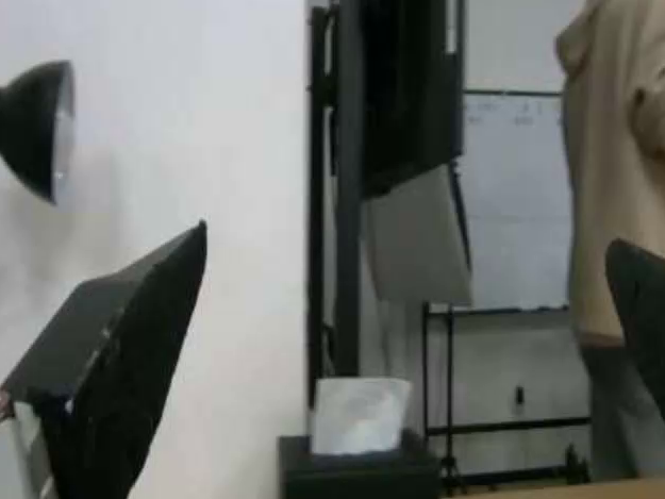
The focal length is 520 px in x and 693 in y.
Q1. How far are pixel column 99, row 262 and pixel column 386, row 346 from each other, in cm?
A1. That's roughly 244.9 cm.

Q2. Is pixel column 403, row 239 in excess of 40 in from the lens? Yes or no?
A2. Yes

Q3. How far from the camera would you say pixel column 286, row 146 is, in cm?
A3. I'd estimate 77.8 cm.

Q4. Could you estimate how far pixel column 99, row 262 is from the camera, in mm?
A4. I'd estimate 751 mm.

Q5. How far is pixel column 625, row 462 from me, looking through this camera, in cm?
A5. The depth is 129.3 cm.

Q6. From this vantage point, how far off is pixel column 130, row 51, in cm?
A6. Roughly 75.7 cm from the viewpoint.

